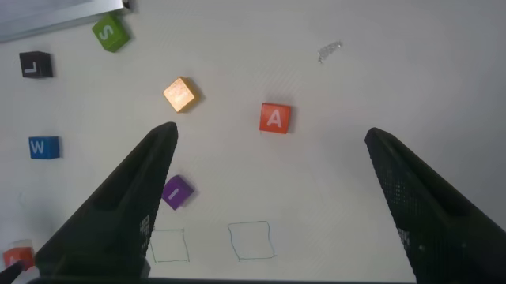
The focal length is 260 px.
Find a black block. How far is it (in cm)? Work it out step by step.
Position in the image: (35, 59)
Edges: (35, 51), (37, 77)
Apparent size = sqrt((37 - 35)**2 + (77 - 51)**2) = 26 px
Actual size ~ 3.1 cm
Depth = focal length * actual size / apparent size = 260 * 3.1 / 26 = 31.0 cm
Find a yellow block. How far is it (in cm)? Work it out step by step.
Position in the image: (182, 98)
Edges: (172, 83), (189, 106)
Apparent size = sqrt((189 - 172)**2 + (106 - 83)**2) = 29 px
Actual size ~ 3.1 cm
Depth = focal length * actual size / apparent size = 260 * 3.1 / 29 = 27.8 cm
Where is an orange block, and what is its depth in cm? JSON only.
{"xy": [18, 253], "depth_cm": 36.0}
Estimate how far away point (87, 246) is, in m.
0.065
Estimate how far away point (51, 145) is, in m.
0.330
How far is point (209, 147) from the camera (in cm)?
30.5
